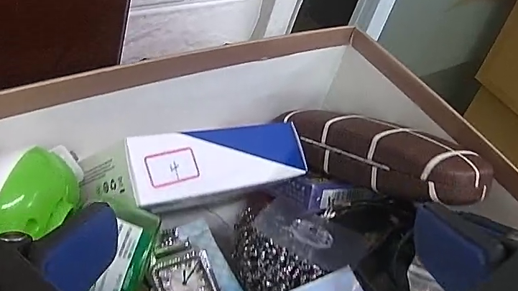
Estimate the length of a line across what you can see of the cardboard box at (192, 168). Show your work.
Physical size ~ 3.3 cm
Opposite edges: (188, 131), (197, 201)
Apparent size = sqrt((197 - 188)**2 + (201 - 131)**2) = 71 px
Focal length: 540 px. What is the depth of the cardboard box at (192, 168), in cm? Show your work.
Distance from the camera = focal length * physical size / apparent size = 540 * 3.3 / 71 = 25.1 cm
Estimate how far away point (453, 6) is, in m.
0.901
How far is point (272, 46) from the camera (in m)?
0.322
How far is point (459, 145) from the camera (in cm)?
31.2
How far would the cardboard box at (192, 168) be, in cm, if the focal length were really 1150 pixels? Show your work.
Distance from the camera = focal length * physical size / apparent size = 1150 * 3.3 / 71 = 53.5 cm
